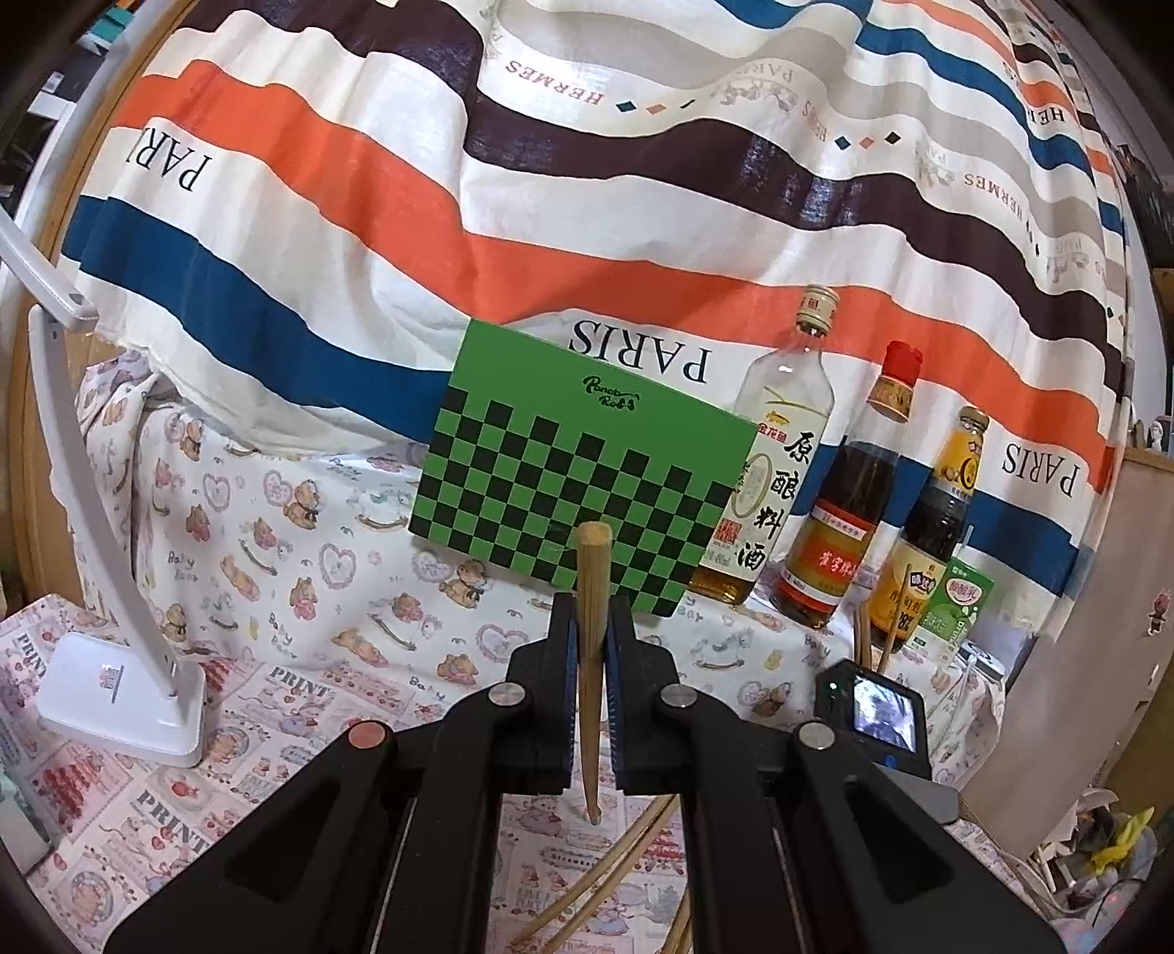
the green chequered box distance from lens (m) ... 0.249
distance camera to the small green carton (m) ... 0.344
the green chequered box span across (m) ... 0.172
